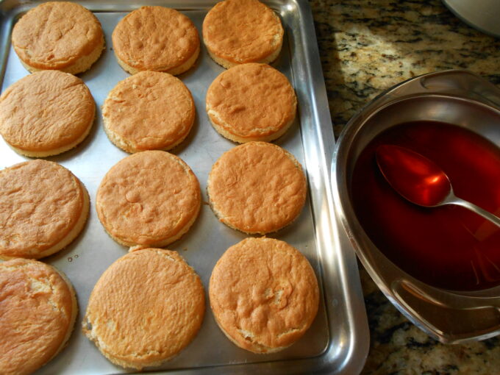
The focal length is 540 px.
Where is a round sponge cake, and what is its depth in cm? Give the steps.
Position in the image: (145, 309)
Edge pixels: (101, 351), (189, 266)
Span in pixels = √((189 − 101)² + (351 − 266)²) = 122 px
Real span ≈ 7.3 cm
Distance from the camera = focal length × real span ÷ span in pixels = 540 × 7.3 ÷ 122 = 32.3 cm
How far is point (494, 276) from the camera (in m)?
0.309
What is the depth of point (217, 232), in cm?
36.0
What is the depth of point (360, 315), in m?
0.331
